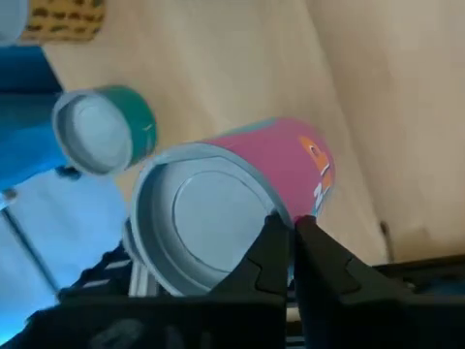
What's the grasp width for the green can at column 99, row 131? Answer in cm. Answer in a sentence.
The true width of the green can at column 99, row 131 is 7.1 centimeters.
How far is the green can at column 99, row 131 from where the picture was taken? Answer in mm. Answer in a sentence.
Seen from the camera, the green can at column 99, row 131 lies at a depth of 224 millimeters.
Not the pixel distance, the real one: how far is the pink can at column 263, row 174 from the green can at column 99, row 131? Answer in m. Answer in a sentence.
Between the pink can at column 263, row 174 and the green can at column 99, row 131, the distance is 0.177 meters.
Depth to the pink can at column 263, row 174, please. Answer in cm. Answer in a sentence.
Seen from the camera, the pink can at column 263, row 174 lies at a depth of 9.6 centimeters.
